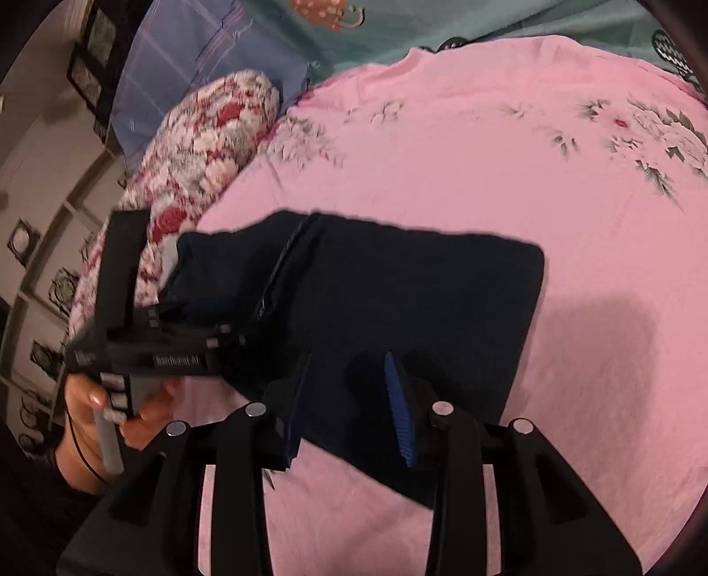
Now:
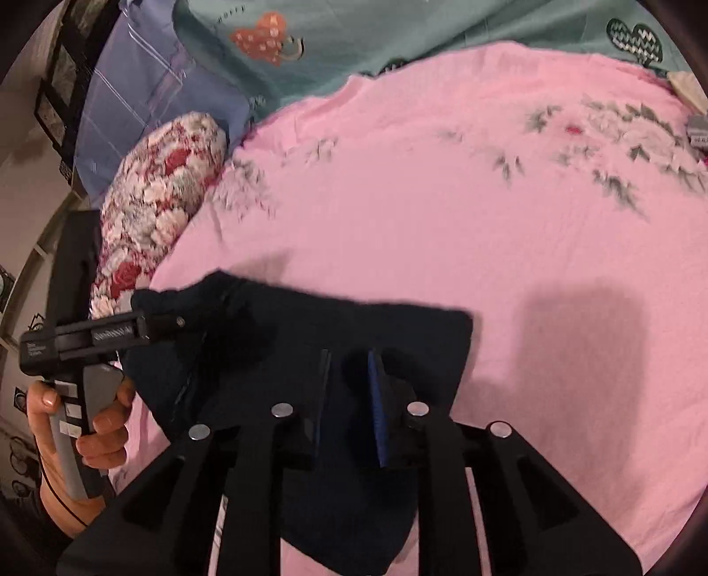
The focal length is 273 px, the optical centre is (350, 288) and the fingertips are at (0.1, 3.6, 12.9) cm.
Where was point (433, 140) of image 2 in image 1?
[497, 113]
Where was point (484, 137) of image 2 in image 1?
[543, 117]
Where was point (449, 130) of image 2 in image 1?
[512, 107]
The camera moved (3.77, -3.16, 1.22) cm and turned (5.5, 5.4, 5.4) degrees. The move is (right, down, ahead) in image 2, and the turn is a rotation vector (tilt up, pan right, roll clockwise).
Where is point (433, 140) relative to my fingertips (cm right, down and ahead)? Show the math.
In image 1: (497, 113)
Lens distortion: too large to triangulate
Depth by eye ≈ 25.3 cm
Right of the camera ≈ 8.9 cm
Down from the camera ≈ -16.0 cm
Offset = (right, down, depth) - fingertips = (8.9, -16.0, 25.3) - (0.1, 3.6, 12.9) = (8.8, -19.6, 12.4) cm
If I closed now, would that point be between the fingertips? no
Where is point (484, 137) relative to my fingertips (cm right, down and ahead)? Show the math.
In image 1: (543, 117)
Lens distortion: too large to triangulate
Depth by eye ≈ 22.1 cm
Right of the camera ≈ 13.5 cm
Down from the camera ≈ -15.3 cm
Offset = (right, down, depth) - fingertips = (13.5, -15.3, 22.1) - (0.1, 3.6, 12.9) = (13.4, -18.9, 9.2) cm
If I closed now, would that point be between the fingertips? no
